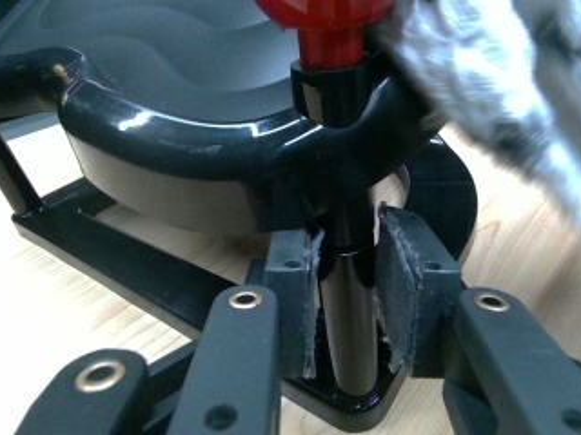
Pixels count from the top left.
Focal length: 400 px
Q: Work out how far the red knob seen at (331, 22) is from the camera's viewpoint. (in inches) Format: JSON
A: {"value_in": 2.8}
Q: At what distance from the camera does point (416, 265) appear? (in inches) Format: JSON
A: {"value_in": 2.9}
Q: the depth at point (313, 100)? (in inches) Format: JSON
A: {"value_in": 3.0}
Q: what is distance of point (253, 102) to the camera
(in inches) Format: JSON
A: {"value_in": 3.5}
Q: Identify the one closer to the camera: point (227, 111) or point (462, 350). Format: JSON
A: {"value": "point (462, 350)"}
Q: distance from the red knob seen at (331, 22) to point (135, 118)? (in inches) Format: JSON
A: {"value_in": 2.0}
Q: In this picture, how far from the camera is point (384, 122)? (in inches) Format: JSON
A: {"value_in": 3.1}
